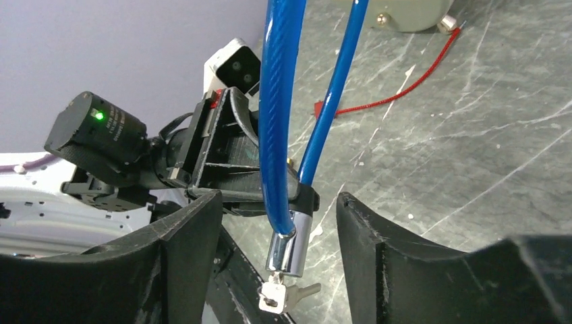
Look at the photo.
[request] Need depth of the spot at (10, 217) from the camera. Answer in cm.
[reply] 41
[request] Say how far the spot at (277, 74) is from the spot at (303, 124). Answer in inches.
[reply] 19
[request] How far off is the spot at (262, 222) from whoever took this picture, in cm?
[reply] 55
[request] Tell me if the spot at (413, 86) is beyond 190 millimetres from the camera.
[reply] Yes.
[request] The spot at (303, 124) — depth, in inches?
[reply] 23
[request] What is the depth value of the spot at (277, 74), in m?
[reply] 0.09
